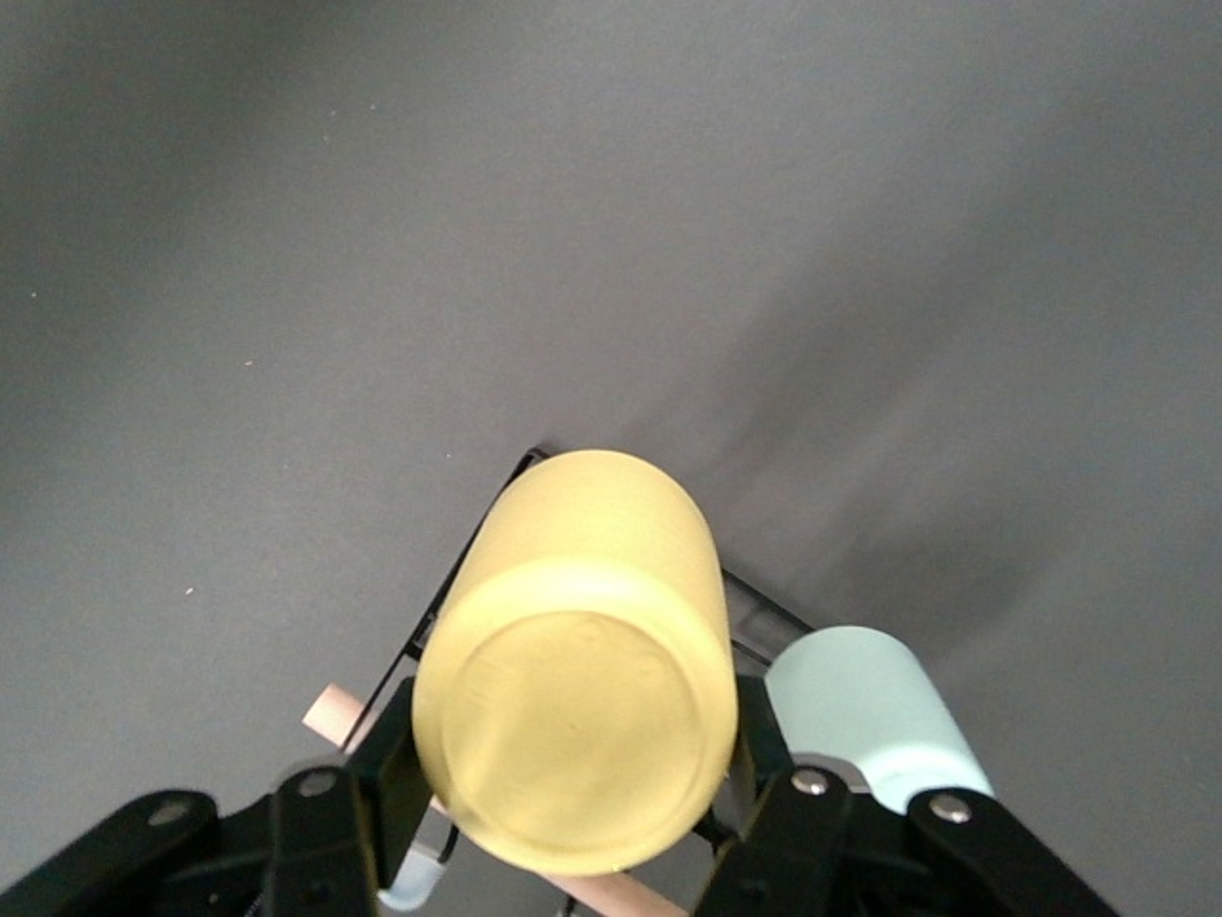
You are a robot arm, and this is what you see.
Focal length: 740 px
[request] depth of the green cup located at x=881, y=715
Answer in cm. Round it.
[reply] about 26 cm
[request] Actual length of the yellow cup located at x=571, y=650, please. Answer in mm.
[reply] about 94 mm
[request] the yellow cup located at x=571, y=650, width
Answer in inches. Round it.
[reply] about 2 in
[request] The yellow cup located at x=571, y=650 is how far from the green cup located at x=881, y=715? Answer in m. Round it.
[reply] about 0.17 m
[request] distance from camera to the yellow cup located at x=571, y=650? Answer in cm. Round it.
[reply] about 13 cm
